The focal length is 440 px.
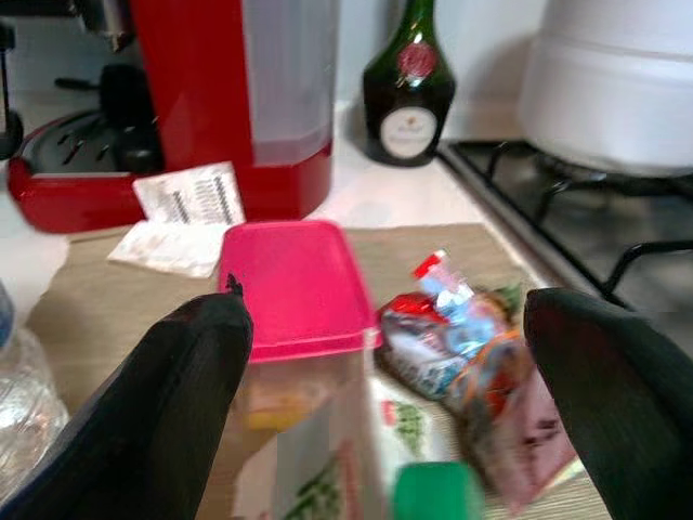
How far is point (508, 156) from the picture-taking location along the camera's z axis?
0.482 metres

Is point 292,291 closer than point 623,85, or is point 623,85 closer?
point 292,291

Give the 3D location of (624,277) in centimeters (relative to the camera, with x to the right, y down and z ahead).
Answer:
(20.0, 1.2, 31.8)

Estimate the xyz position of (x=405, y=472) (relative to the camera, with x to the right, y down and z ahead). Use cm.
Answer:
(1.4, 5.2, 10.9)

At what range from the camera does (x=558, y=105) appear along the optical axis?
393 mm

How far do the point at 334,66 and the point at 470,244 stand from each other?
7.01 inches

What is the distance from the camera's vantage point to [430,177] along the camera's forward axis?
1.529 feet

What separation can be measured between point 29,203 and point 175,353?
0.330 m

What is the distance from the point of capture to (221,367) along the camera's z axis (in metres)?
0.083

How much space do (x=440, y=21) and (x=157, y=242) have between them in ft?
1.220

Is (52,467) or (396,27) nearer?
(52,467)

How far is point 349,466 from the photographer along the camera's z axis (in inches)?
4.85

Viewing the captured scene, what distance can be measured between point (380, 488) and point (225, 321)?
0.059 metres

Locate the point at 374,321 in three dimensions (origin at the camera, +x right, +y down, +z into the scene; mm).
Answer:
(11, 26, 195)

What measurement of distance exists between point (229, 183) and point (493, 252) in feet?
0.699

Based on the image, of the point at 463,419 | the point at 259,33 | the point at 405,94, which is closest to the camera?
the point at 463,419

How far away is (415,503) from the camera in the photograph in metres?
0.103

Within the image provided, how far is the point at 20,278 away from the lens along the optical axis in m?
0.298

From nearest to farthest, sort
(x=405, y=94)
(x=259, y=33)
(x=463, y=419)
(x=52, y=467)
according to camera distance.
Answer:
1. (x=52, y=467)
2. (x=463, y=419)
3. (x=259, y=33)
4. (x=405, y=94)

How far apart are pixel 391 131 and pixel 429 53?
0.080 meters

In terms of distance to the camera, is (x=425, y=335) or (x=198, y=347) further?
(x=425, y=335)

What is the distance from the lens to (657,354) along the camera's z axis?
6.6 cm

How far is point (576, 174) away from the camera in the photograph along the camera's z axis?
40.6 centimetres
